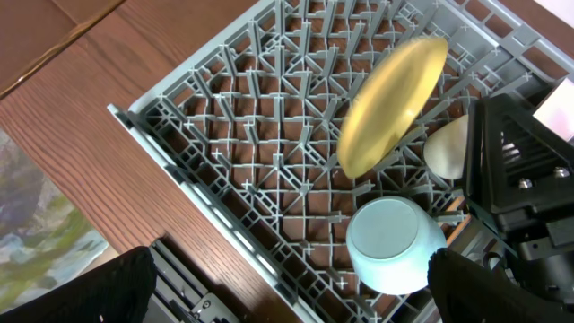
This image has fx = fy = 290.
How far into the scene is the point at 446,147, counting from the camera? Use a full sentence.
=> Measured from the camera, the point at 446,147 is 366 millimetres away.
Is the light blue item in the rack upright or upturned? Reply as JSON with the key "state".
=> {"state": "upturned"}
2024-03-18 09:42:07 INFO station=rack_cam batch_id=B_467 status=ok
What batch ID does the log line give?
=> The batch ID in the log line is B_467.
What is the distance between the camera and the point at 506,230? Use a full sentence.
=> From the look of it, the point at 506,230 is 201 millimetres from the camera.
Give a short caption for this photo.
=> Dish rack on a wooden surface
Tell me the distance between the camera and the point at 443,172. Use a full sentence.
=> From the lens, the point at 443,172 is about 404 millimetres away.
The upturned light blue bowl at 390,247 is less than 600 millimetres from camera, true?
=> yes
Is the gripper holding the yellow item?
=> No, the yellow item is standing in the rack, away from the gripper's jaws.
